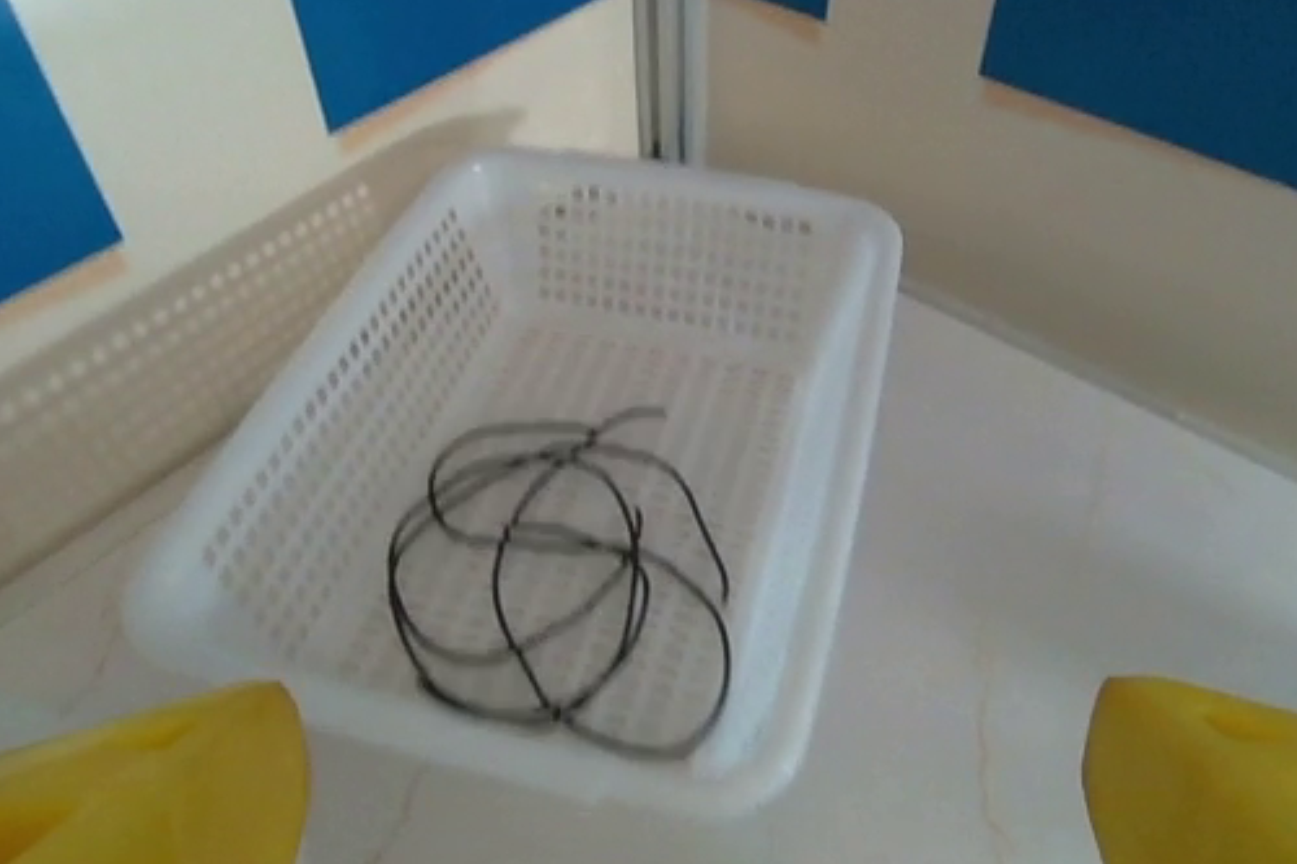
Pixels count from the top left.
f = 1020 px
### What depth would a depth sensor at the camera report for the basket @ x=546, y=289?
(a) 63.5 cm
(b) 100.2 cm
a

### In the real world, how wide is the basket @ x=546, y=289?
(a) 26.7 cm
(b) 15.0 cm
a

